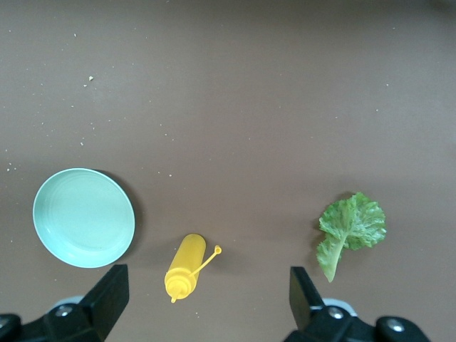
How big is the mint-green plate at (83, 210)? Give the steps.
Physical size ~ 19.7 cm
Edges: (33, 218), (134, 218)
Apparent size = 134 - 33 = 101 px
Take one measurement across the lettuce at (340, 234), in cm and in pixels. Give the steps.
Physical size ~ 14.6 cm
Edges: (317, 254), (378, 205)
Apparent size = sqrt((378 - 317)**2 + (254 - 205)**2) = 78 px
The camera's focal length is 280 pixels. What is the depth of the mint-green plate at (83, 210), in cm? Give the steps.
Distance from the camera = focal length * physical size / apparent size = 280 * 19.7 / 101 = 54.6 cm
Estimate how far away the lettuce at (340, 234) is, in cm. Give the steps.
Distance from the camera = focal length * physical size / apparent size = 280 * 14.6 / 78 = 52.4 cm
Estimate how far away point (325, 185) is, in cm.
51.7
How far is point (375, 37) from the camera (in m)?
0.470
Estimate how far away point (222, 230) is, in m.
0.540
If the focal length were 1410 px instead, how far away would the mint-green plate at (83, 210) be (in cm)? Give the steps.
Distance from the camera = focal length * physical size / apparent size = 1410 * 19.7 / 101 = 275.0 cm
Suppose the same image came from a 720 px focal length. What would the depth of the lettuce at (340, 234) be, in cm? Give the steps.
Distance from the camera = focal length * physical size / apparent size = 720 * 14.6 / 78 = 134.8 cm
